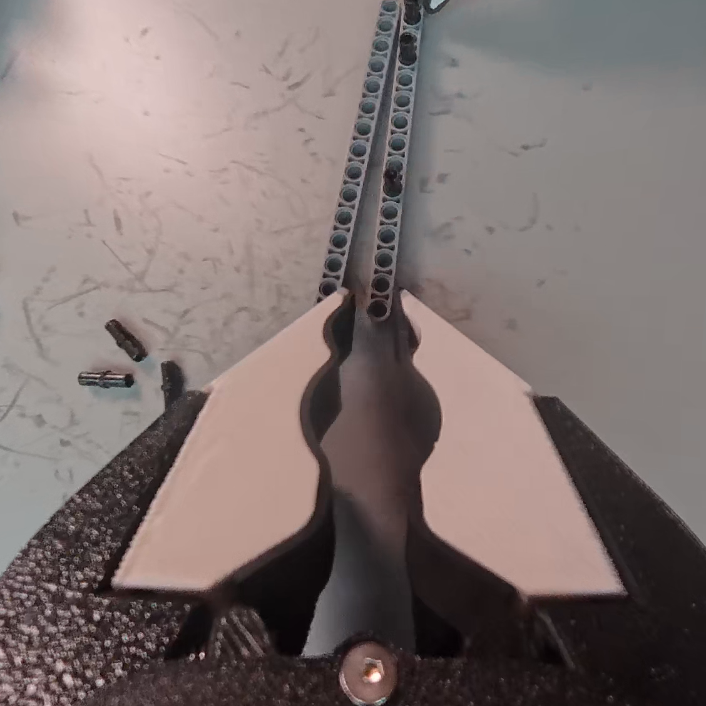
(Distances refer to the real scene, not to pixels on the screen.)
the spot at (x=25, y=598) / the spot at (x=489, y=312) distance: 13.0 centimeters
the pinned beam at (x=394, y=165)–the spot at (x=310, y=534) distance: 13.2 centimeters
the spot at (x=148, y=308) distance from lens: 17.1 centimeters
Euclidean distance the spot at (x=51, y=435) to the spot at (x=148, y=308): 5.0 centimeters
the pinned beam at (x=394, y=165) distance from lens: 16.7 centimeters
